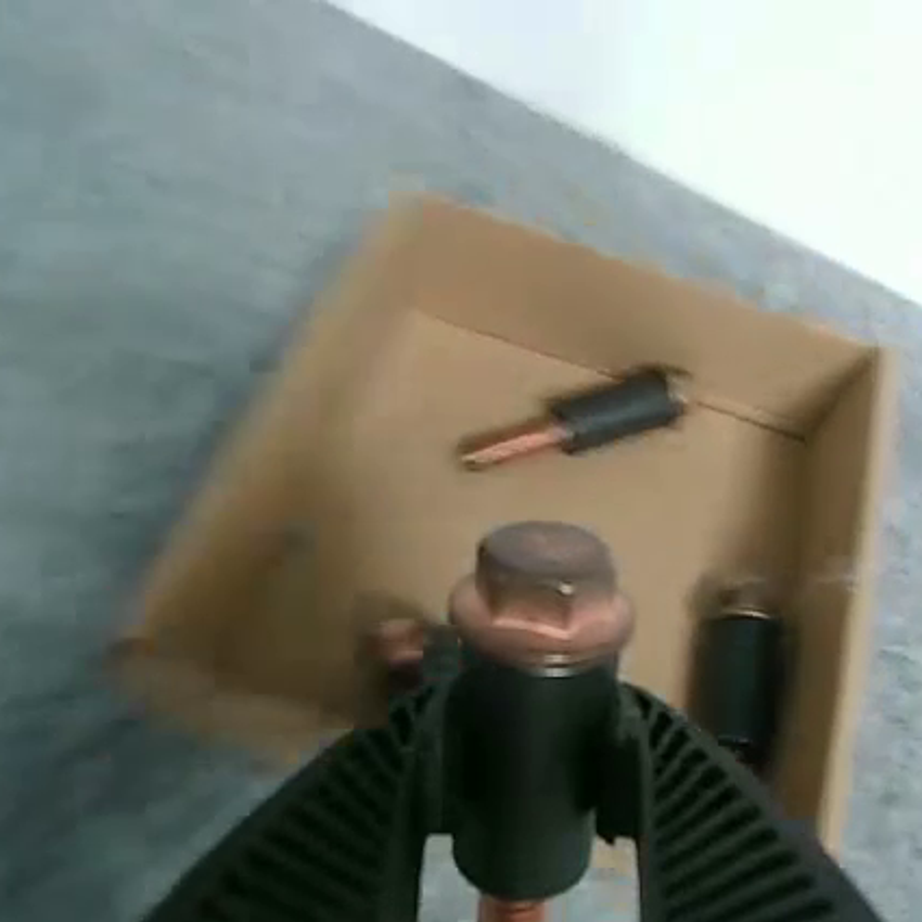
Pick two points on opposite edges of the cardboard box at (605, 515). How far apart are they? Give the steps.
True size: about 15.3 cm
Endpoints: (221, 455), (873, 557)
Size in the image = sqrt((873 - 221)^2 + (557 - 455)^2) = 660 px
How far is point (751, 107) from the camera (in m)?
0.34
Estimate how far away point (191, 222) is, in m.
0.32
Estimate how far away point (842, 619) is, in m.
0.23
